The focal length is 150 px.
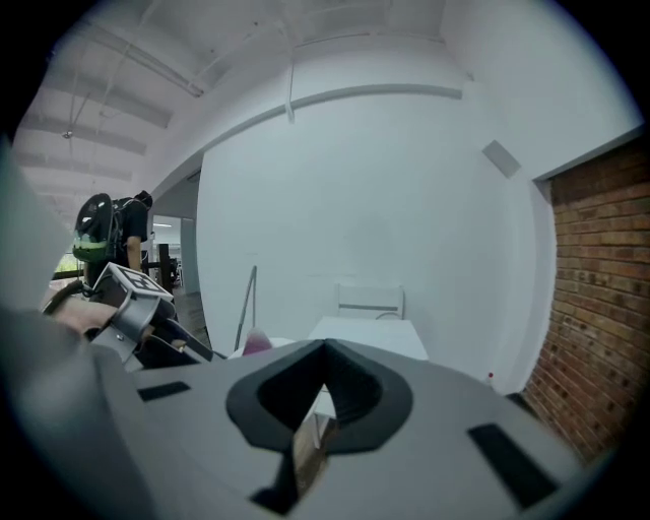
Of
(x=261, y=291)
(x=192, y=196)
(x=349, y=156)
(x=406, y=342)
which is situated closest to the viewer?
(x=406, y=342)

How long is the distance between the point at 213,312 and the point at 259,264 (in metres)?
0.737

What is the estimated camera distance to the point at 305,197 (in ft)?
2.809

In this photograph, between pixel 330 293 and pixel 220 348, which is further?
pixel 220 348

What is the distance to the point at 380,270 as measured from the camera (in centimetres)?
76.6

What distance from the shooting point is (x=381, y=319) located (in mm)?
728

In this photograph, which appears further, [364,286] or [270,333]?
[270,333]

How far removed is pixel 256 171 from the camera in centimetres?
94.8

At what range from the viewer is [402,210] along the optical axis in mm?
718

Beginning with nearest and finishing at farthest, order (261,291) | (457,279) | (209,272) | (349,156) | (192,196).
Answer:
(457,279) → (349,156) → (261,291) → (209,272) → (192,196)

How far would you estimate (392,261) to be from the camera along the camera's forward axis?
0.747 metres

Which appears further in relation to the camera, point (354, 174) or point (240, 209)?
point (240, 209)

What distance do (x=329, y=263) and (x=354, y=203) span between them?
352mm

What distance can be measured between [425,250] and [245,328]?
1.318 m

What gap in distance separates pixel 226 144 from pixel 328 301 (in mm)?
1567

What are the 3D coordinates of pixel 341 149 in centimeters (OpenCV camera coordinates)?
(9.4, -65.4, 77.9)

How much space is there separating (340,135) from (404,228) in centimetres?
67.0

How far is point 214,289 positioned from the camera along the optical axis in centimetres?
113.5

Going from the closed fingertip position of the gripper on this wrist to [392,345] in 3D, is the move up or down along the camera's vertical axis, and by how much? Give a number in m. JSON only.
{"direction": "down", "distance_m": 0.248}

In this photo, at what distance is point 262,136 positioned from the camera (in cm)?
92.5

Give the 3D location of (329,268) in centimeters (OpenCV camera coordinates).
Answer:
(2.2, 3.9, 84.1)

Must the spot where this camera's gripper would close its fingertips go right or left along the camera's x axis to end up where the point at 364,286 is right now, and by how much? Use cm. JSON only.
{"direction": "right", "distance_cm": 20.6}

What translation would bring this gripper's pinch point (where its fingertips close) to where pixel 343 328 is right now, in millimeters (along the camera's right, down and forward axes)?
(88, 246, 544)

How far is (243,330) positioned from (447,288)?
140.2 centimetres

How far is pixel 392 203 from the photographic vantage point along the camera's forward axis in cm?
73.0

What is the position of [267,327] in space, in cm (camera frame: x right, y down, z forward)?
(-40.8, 46.4, 99.6)

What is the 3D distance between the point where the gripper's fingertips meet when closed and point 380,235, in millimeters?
736
